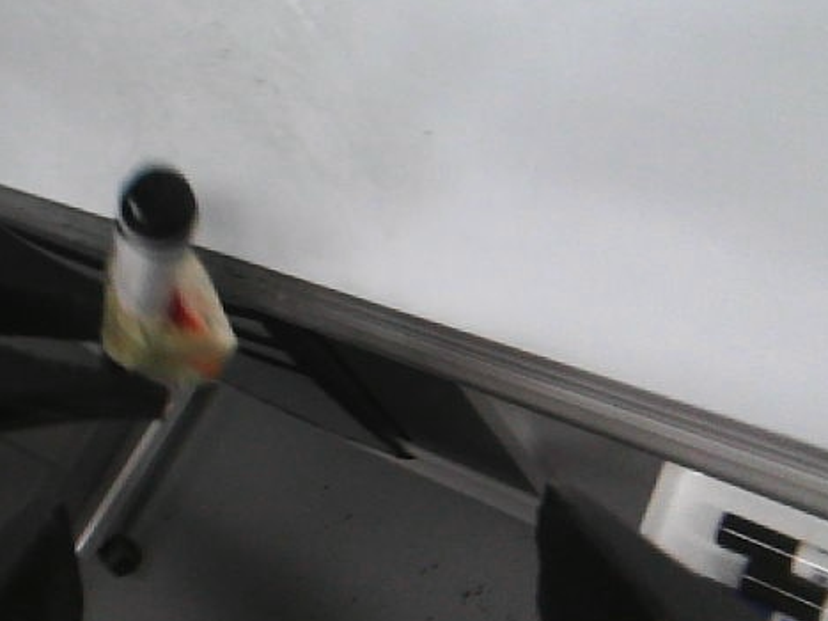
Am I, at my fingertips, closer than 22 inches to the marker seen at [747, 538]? yes
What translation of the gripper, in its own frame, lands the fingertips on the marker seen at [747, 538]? right: 7.6 inches; down: 5.9 inches; forward: 8.5 inches
